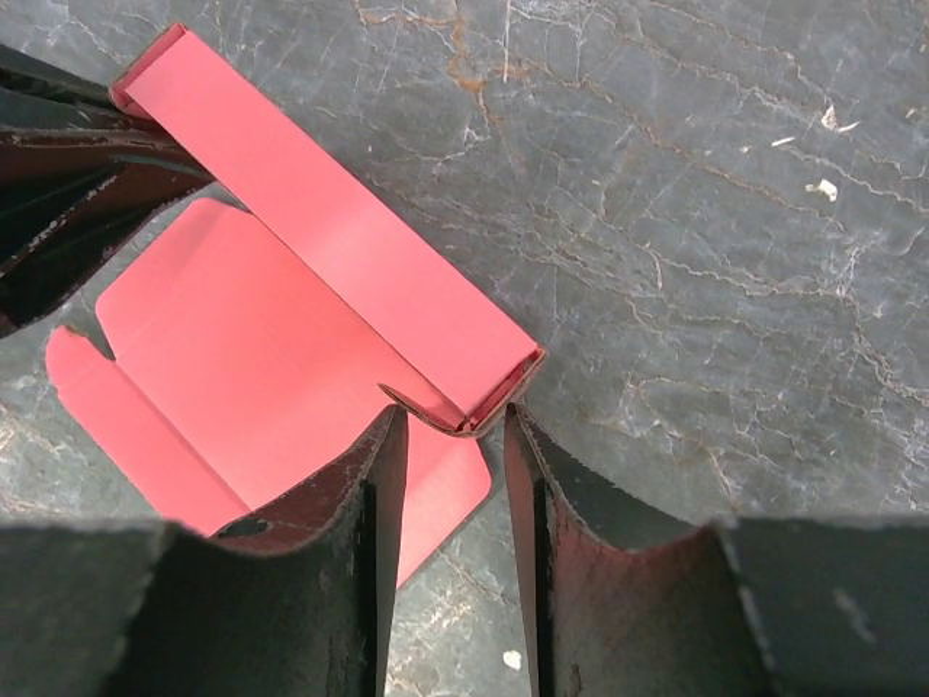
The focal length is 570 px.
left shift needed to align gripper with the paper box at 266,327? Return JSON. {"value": true}
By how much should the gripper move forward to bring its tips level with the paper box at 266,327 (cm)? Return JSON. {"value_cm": 6.8}
